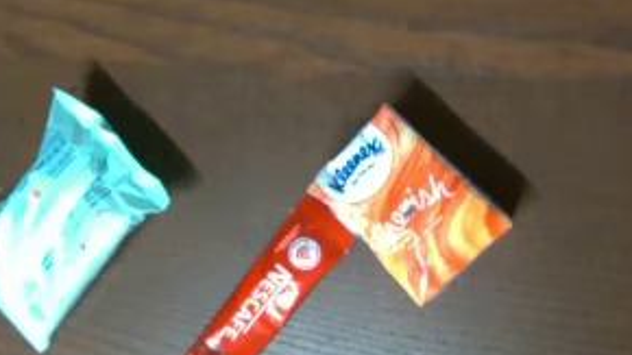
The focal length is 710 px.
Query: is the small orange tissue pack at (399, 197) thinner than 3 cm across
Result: no
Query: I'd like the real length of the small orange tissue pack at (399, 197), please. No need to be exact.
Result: roughly 7 cm
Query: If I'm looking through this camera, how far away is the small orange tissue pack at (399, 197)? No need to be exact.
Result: roughly 29 cm
